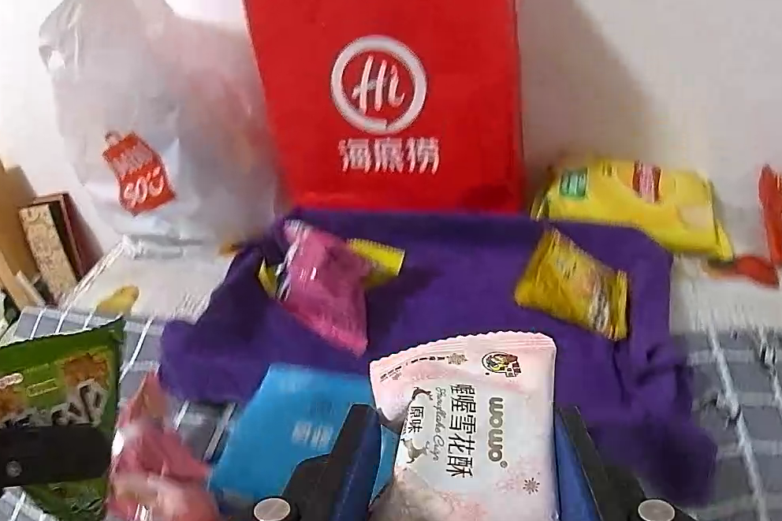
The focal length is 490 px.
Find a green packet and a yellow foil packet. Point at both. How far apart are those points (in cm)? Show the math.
Green packet: at (53, 379), depth ≈ 11.1 cm
Yellow foil packet: at (562, 283), depth ≈ 33.8 cm
Gap across the image ≈ 20.1 cm
Depth gap = 33.8 - 11.1 = 22.7 cm
Distance = √(gap across the image² + depth gap²) = √(20.1² + 22.7²) = 30.3 cm
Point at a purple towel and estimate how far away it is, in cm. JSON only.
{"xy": [465, 262], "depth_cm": 42.0}
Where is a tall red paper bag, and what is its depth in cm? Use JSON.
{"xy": [386, 55], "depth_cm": 35.3}
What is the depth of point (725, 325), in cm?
33.6
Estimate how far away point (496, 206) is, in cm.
42.3
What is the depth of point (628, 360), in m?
0.297
